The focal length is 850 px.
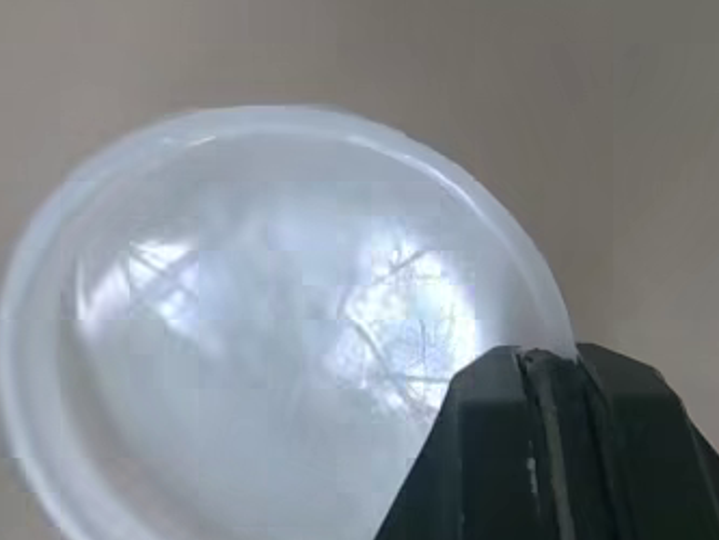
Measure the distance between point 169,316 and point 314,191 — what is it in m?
0.025

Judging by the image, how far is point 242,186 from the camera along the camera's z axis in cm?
10.8

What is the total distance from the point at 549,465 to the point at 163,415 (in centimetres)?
6.5

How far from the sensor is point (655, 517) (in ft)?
0.198

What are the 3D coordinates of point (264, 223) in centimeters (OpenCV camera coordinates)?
(-1.2, -0.6, 10.9)

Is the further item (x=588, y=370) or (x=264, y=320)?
(x=264, y=320)

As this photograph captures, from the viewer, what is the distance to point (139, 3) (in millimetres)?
121

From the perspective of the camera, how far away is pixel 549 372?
3.10 inches

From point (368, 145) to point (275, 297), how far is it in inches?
0.92

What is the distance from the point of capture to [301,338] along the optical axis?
0.113 meters

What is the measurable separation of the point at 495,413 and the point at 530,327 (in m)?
0.033

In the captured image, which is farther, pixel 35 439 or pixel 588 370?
pixel 35 439

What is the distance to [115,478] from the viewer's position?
116mm

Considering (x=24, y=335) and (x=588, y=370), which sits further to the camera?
(x=24, y=335)

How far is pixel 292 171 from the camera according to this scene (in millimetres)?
106

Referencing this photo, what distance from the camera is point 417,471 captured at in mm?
71

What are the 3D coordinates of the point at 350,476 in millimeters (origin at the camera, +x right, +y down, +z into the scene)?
(-1, 27, 113)

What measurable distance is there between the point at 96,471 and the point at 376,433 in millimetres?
37

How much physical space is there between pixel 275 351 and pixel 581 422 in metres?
0.052

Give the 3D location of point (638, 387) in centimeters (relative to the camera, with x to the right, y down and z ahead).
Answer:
(2.5, 1.1, 7.4)

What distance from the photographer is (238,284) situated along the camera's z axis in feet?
0.367
